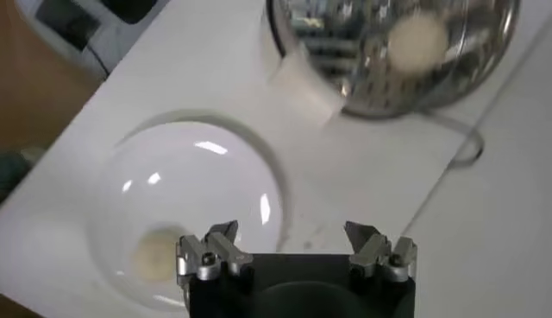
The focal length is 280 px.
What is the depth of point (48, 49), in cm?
105.0
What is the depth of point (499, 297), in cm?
59.8
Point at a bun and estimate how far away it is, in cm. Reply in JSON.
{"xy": [156, 255], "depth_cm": 46.7}
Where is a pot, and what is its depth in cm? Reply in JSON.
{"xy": [346, 61], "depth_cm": 36.4}
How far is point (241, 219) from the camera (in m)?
0.499
